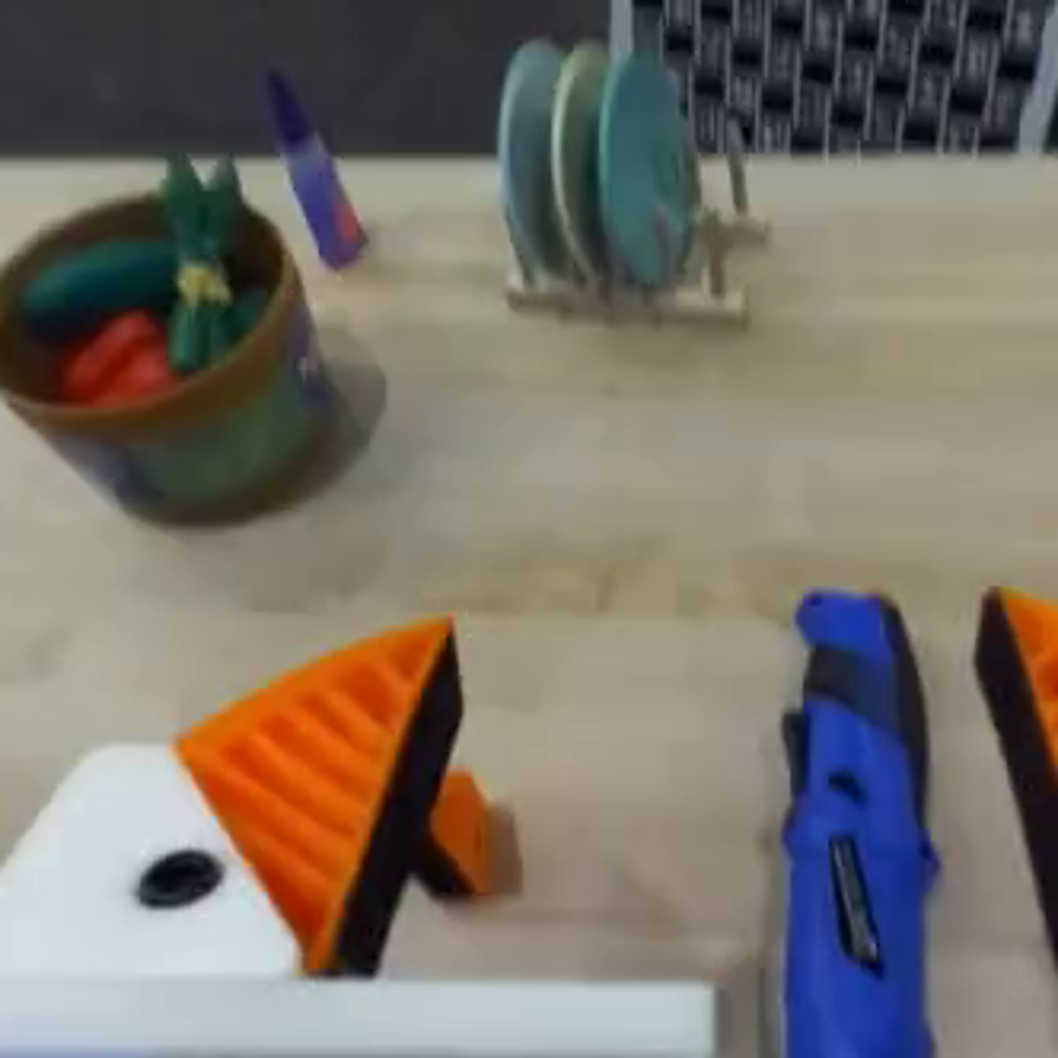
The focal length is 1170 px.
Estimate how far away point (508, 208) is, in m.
0.56
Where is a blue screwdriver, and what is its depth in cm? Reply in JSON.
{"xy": [855, 846], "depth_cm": 40.6}
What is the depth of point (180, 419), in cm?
48.2
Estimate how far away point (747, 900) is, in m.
0.44
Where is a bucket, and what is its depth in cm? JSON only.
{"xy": [205, 450], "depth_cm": 50.4}
